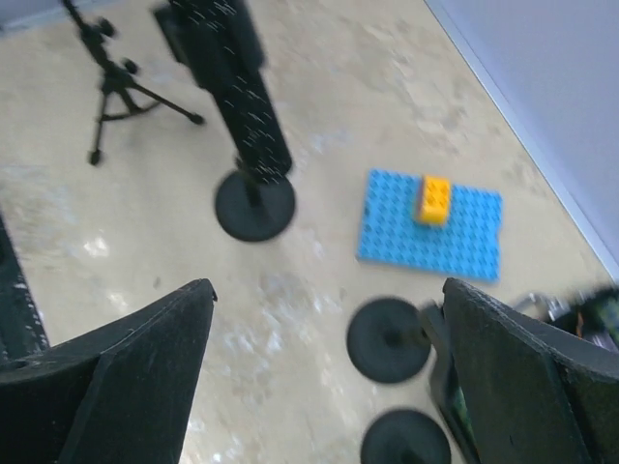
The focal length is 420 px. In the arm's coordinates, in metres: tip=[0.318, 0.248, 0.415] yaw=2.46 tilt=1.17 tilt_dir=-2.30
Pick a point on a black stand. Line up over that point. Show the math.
Black stand: pixel (387, 340)
Going straight down, the gripper lands at: (294, 371)
Error right in the image ≈ 0.114 m
Error up in the image ≈ 0.036 m
Image right, in the arm's axes = (cos(yaw), sin(yaw)) = (cos(2.46), sin(2.46)) = (-0.777, 0.630)
Image up, in the arm's axes = (-sin(yaw), cos(yaw)) = (-0.630, -0.777)
Move = error right × image right + error up × image up = 0.114 × (-0.777, 0.630) + 0.036 × (-0.630, -0.777) = (-0.111, 0.044) m
Target = tip + move = (0.318, 0.248) + (-0.111, 0.044) = (0.207, 0.292) m
Length of the move = √((-0.111)² + 0.044²) = 0.119 m
Lined up to begin with (within 0.02 m)? 0.119 ≥ 0.02, so no
